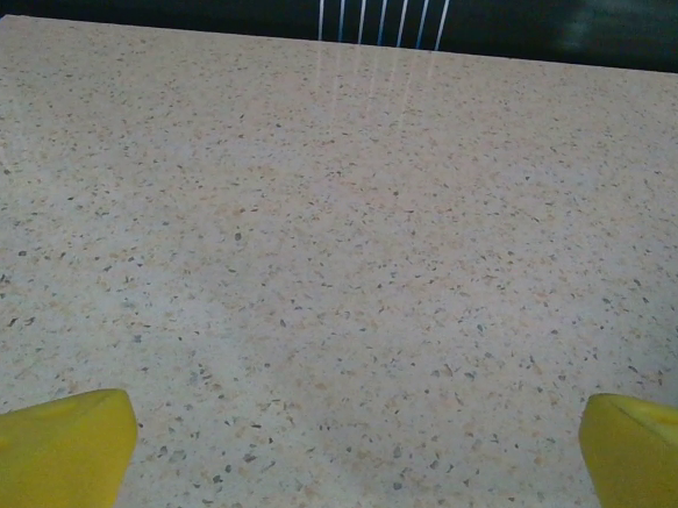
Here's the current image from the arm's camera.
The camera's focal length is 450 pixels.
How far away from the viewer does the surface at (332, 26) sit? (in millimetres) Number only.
412
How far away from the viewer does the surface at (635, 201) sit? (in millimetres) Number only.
283
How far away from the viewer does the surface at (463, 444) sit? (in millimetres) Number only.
171
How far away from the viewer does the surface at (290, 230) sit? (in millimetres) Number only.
240
